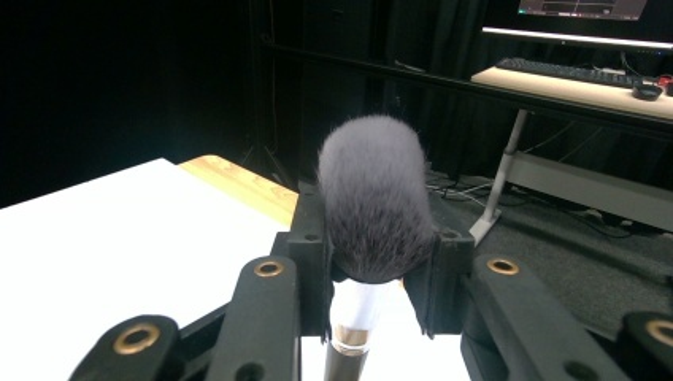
The spot at pixel (642, 18) — depth? [feet] 3.6 feet.
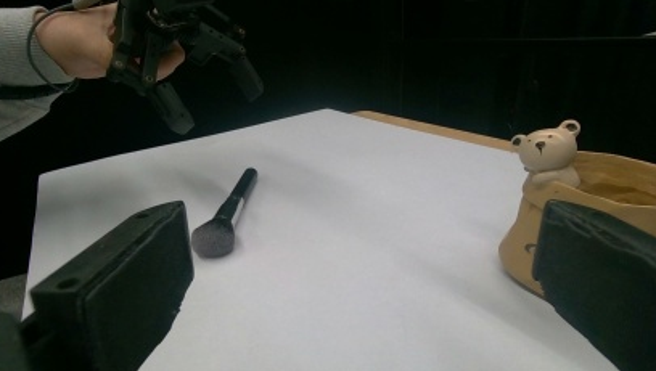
The spot at pixel (28, 37) — depth? [feet] 1.0 feet.
